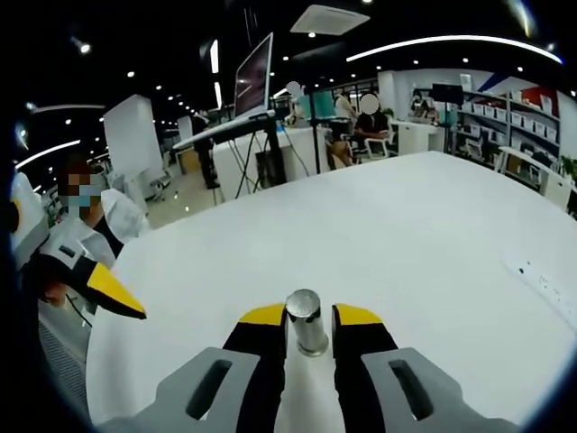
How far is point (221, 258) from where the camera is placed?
9.47 inches

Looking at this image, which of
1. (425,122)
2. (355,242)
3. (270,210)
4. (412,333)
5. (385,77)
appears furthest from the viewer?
(385,77)

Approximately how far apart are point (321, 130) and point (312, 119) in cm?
32.6

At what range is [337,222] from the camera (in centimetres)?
28.3

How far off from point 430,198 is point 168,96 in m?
5.35

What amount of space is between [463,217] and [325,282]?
0.27 m

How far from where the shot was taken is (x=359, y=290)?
6.77 inches

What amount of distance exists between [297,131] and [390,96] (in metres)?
4.39

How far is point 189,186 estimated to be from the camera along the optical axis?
3.50 meters

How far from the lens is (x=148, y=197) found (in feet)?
9.15

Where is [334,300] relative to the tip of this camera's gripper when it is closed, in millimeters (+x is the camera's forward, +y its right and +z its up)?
(40, 27, -14)

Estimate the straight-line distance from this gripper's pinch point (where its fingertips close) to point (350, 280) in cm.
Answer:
7.5

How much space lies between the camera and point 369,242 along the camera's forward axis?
23.2 centimetres

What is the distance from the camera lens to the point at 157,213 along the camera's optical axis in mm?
2492

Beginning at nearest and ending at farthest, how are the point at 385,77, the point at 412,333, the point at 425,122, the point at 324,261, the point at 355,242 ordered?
the point at 412,333 < the point at 324,261 < the point at 355,242 < the point at 425,122 < the point at 385,77

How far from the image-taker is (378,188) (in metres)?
0.37

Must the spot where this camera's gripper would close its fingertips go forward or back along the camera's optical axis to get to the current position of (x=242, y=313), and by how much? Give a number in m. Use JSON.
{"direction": "forward", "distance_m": 0.037}

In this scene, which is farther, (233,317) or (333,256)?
(333,256)

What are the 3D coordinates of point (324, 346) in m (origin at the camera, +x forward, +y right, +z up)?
(0.123, 0.018, -0.097)

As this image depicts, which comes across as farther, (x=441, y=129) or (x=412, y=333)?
(x=441, y=129)

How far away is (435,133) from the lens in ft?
8.56

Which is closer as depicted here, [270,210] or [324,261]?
[324,261]

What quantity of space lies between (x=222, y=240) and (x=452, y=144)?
4.22 metres

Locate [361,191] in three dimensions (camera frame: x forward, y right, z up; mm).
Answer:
(367, 120, 57)

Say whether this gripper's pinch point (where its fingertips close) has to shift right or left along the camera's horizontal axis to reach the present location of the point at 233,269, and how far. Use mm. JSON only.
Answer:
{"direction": "left", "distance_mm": 88}

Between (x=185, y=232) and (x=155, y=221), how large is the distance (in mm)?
2690

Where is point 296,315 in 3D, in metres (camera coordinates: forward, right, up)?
(0.095, -0.003, -0.052)
